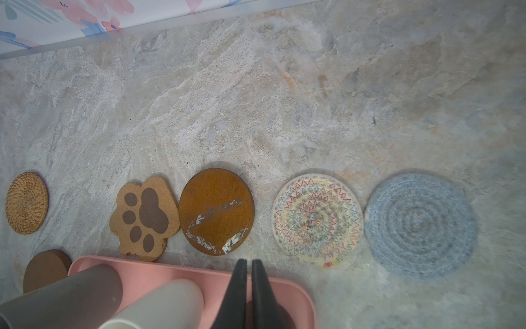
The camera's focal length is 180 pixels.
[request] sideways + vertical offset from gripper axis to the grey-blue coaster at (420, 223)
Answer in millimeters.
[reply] 190 mm to the right / 60 mm down
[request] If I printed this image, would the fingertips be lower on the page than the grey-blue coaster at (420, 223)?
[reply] yes
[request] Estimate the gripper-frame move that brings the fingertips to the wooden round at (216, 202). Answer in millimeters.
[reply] 51 mm to the left / 72 mm down / 146 mm forward
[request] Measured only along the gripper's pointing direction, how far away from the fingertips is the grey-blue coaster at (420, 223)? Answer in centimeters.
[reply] 9.7 cm
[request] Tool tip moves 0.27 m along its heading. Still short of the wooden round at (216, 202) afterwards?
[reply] no
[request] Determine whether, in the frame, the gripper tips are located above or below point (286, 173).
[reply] below
